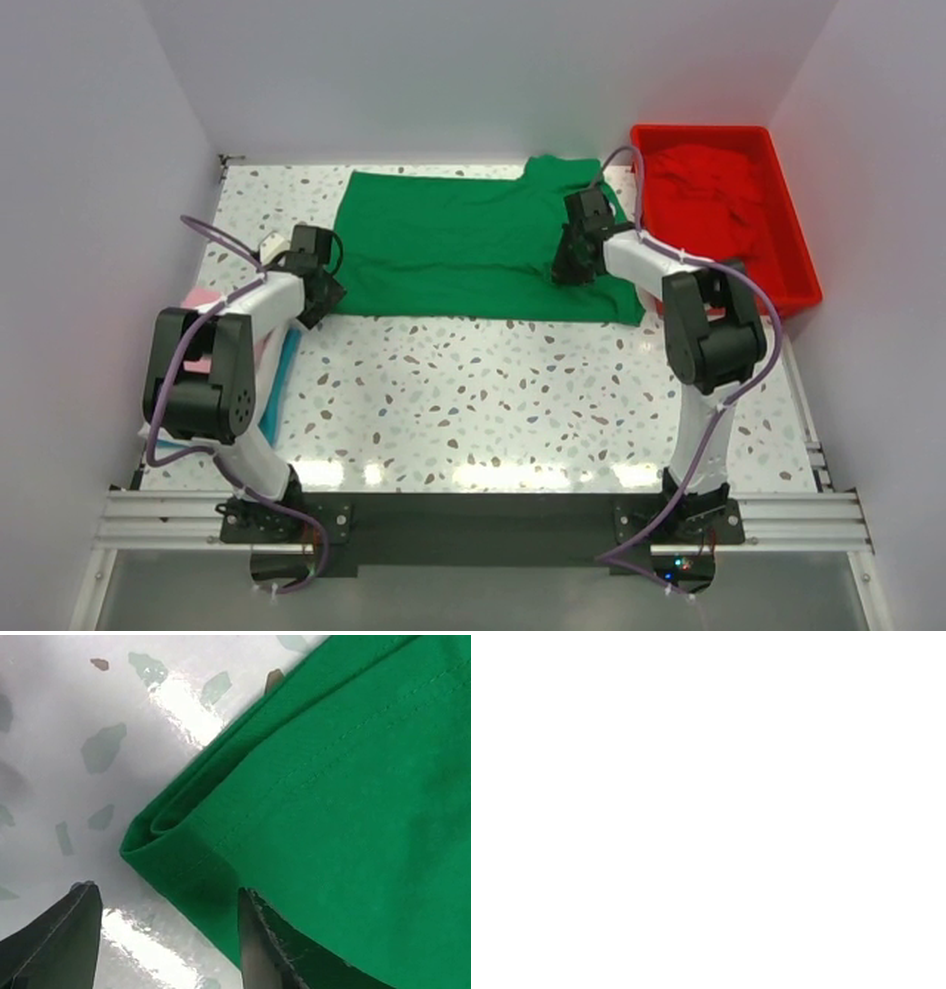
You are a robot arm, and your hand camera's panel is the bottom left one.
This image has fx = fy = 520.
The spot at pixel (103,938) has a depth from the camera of 16.3 centimeters.
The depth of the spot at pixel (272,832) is 16.5 centimeters.
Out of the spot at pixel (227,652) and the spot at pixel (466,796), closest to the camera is the spot at pixel (227,652).
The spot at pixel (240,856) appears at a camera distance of 16.5 centimeters.
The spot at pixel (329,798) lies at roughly 16.7 centimeters from the camera.
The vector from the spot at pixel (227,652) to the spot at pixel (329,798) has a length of 5.5 centimeters.
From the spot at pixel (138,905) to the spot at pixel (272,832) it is 4.9 centimeters.
